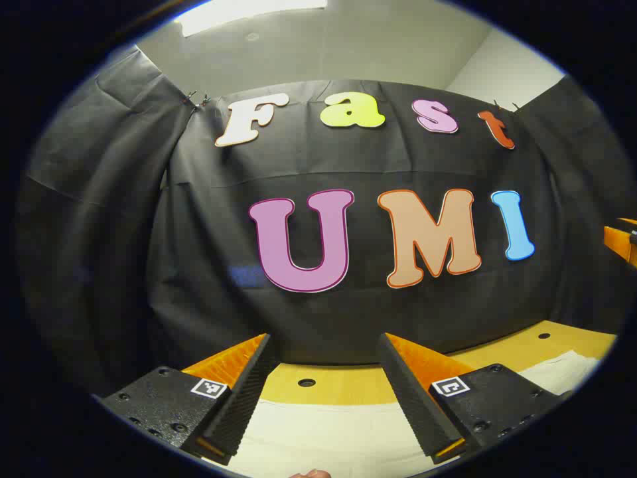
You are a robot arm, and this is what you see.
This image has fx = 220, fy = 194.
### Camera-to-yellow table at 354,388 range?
0.450 m

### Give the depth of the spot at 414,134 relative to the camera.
0.594 m

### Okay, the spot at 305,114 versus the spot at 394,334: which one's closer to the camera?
the spot at 394,334

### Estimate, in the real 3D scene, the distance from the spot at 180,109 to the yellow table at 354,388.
1.343 m

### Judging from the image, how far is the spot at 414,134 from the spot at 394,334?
0.736 m

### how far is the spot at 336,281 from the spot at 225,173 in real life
0.511 m

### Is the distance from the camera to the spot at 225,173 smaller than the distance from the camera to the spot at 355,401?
nope

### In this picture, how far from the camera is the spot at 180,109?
0.614 m

